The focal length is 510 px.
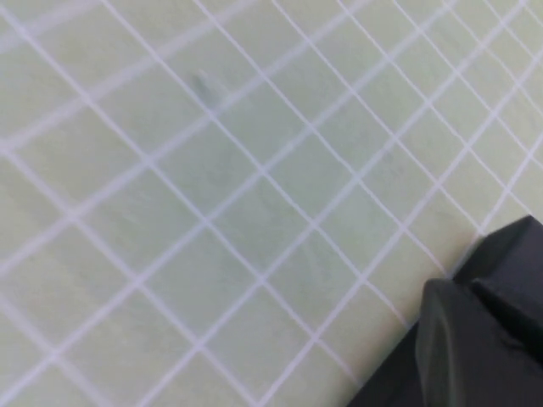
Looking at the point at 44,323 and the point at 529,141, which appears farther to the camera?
the point at 529,141

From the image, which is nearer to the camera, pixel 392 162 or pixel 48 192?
pixel 48 192

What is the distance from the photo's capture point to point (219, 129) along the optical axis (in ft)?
0.922

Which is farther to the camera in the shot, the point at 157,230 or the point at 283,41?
the point at 283,41

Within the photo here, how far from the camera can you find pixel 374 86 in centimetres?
33.6

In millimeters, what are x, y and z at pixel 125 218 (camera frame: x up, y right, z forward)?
(-4, -69, 250)

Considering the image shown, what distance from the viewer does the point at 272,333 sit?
0.251 meters

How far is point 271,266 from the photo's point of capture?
0.262 meters

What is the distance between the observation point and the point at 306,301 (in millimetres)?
264

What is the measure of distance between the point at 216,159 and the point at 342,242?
8.3cm

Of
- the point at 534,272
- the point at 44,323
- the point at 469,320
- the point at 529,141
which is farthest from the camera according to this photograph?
the point at 529,141

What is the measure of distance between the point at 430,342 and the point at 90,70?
0.233 meters

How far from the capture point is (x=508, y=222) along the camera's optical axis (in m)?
0.342

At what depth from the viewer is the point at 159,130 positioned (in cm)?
27.3

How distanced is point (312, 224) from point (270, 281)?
0.042m

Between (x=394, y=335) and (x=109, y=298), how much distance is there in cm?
15.0

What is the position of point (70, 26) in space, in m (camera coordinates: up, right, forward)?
(0.099, -0.106, 0.277)

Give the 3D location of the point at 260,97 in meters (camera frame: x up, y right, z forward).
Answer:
(0.065, -0.004, 0.295)

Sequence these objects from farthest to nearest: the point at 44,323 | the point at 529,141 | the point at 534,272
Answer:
the point at 529,141 > the point at 534,272 > the point at 44,323

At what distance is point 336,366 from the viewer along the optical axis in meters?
0.259

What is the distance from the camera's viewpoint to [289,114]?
0.983ft

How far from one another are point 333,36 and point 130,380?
24.2 centimetres

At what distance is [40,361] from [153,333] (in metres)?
0.047
